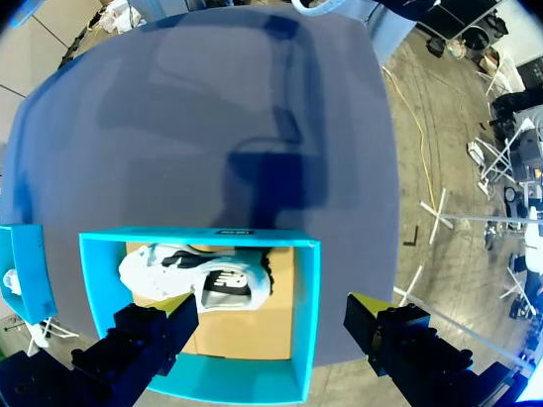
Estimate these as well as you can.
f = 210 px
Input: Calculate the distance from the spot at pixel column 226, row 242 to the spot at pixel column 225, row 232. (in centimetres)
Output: My estimate is 7.4 centimetres.
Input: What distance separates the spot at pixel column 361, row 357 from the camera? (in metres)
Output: I'd say 0.386 metres.
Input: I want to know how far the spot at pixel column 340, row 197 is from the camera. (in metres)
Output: Around 0.397 metres.
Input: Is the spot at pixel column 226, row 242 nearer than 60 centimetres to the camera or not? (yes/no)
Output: Yes.
